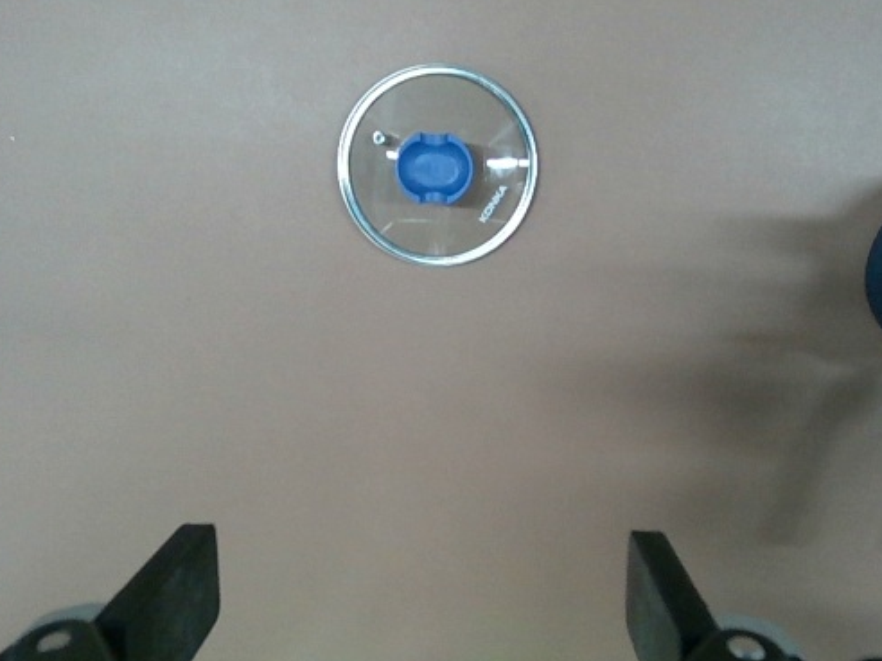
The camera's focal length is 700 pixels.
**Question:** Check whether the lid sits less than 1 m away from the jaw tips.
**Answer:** yes

